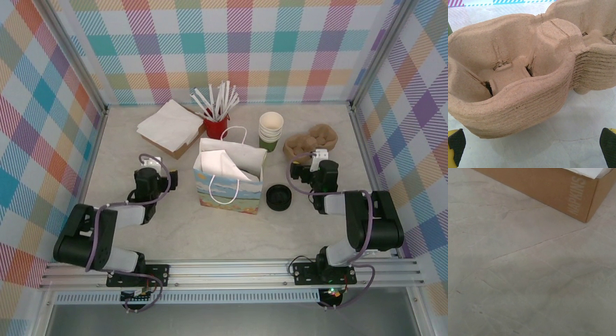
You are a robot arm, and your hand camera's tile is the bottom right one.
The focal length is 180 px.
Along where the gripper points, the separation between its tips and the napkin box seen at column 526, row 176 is 121 mm.
